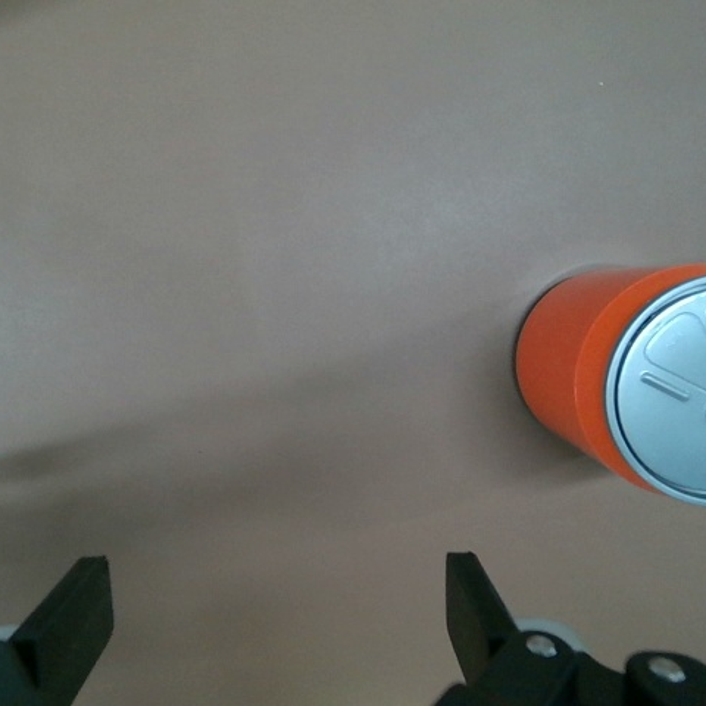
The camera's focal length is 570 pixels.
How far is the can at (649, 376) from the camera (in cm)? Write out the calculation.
True size ≈ 16.4 cm
Opposite edges: (649, 268), (649, 489)
Apparent size = 489 − 268 = 221 px
Depth = focal length × true size / apparent size = 570 × 16.4 / 221 = 42.3 cm
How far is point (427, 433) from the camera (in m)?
0.61
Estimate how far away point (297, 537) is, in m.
0.64
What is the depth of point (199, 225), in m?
0.60
